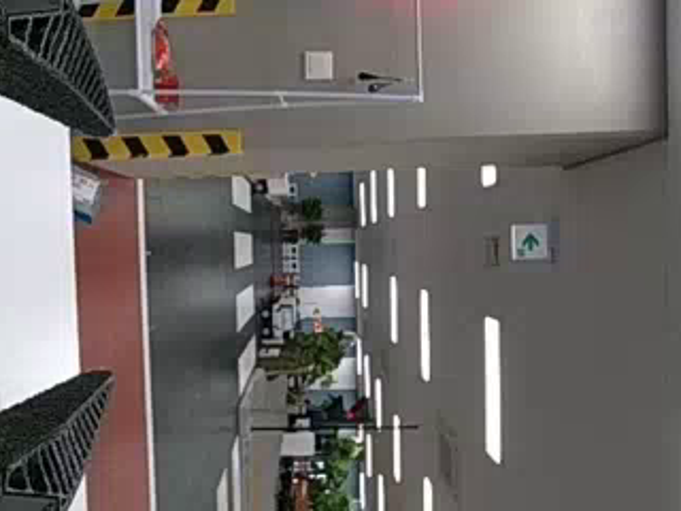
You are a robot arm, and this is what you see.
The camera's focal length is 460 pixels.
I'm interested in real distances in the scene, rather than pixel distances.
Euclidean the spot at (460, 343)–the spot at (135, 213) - 3.7 m
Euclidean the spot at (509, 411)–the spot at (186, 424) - 2.7 m
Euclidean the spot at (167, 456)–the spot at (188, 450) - 0.6 m
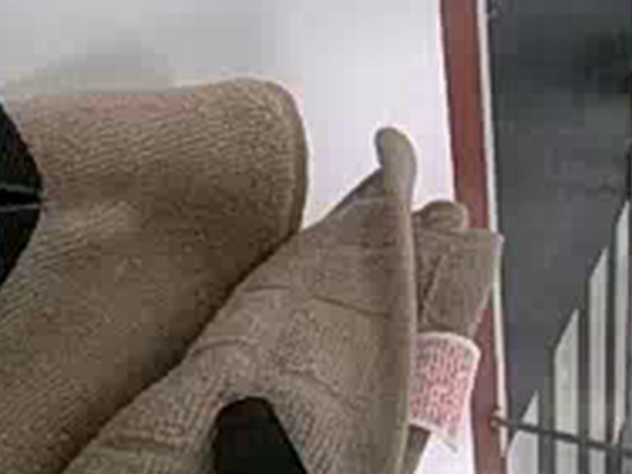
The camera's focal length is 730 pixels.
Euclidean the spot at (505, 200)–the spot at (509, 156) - 0.2 m
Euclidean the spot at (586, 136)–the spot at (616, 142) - 0.8 m
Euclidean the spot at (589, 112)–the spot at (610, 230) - 1.0 m
